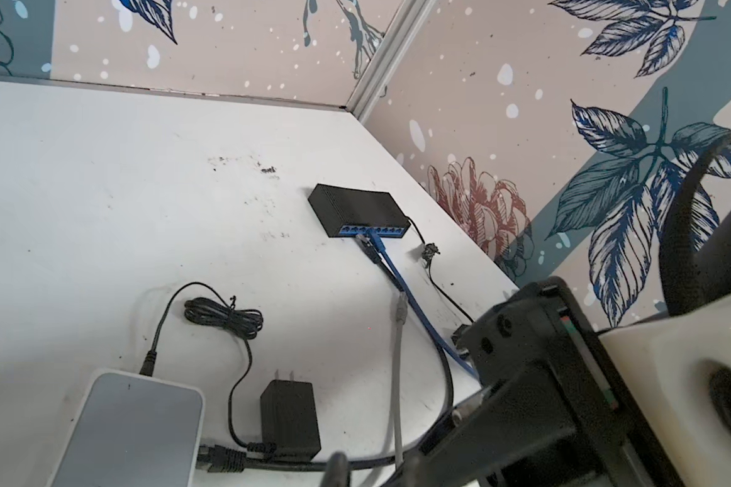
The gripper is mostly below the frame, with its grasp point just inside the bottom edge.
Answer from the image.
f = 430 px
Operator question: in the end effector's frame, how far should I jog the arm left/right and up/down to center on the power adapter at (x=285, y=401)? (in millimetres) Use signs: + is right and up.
(-62, -159)
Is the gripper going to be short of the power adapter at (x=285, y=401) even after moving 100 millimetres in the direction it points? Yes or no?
Yes.
